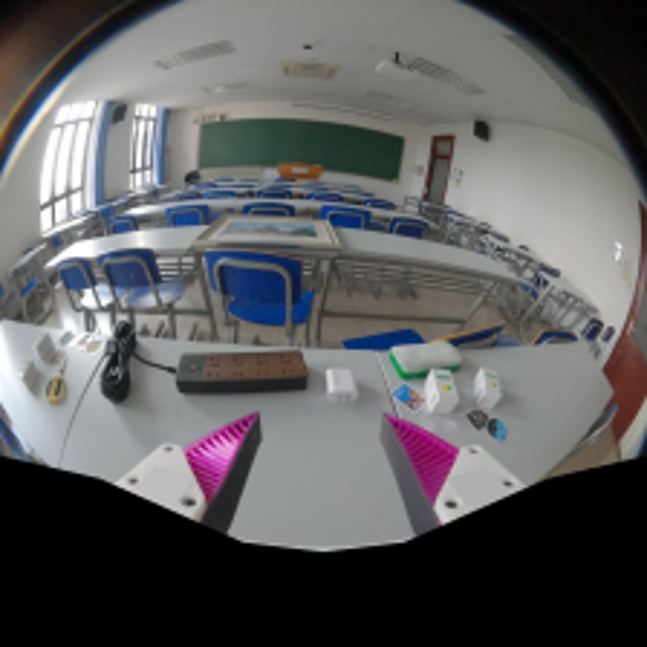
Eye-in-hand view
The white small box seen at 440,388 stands 5cm high.
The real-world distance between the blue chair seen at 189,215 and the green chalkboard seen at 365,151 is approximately 588cm.
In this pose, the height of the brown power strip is 3cm.
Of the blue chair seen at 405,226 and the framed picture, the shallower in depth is the framed picture.
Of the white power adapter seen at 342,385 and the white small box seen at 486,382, the white small box is taller.
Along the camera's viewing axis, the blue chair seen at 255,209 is 161cm out.
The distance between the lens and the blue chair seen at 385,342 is 111cm.
